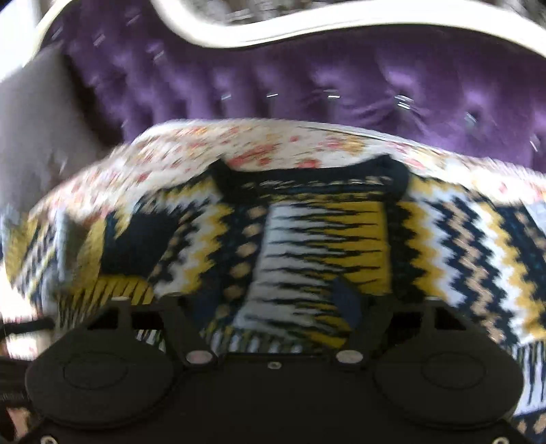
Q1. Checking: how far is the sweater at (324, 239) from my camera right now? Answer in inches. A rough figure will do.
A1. 7 inches

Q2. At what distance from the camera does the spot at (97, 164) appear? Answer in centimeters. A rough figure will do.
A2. 41 centimeters

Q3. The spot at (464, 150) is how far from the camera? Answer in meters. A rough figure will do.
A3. 0.22 meters

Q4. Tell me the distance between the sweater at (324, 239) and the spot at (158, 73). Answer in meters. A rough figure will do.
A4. 0.47 meters

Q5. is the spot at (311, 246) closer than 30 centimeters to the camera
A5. yes

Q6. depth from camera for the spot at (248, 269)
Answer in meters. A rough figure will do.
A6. 0.16 meters

